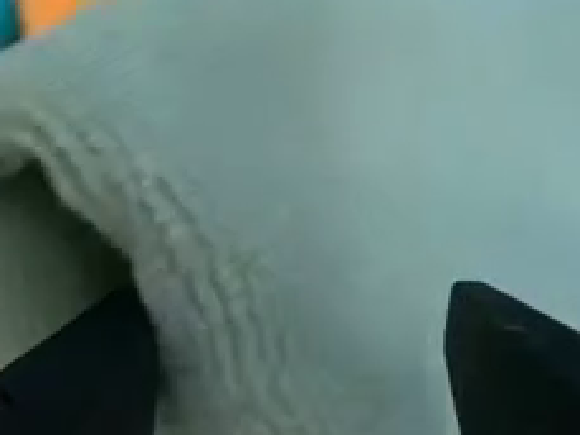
How far back from the lens is the spot at pixel [125, 213]?
A. 108 millimetres
B. 221 millimetres
C. 154 millimetres
A
How far back from the lens is the spot at pixel [495, 416]?
A. 40 millimetres
B. 60 millimetres
C. 91 millimetres
C
How far back from the lens is the spot at pixel [112, 206]?
A. 312 millimetres
B. 154 millimetres
C. 108 millimetres
D. 219 millimetres
C
How far back from the lens is the spot at pixel [502, 408]?
A. 90 millimetres
B. 43 millimetres
A
How far back from the lens is the spot at pixel [241, 26]?
A. 75 millimetres
B. 133 millimetres
C. 238 millimetres
B
How far back from the lens is the spot at pixel [515, 46]?
A. 388 millimetres
B. 807 millimetres
C. 186 millimetres
C
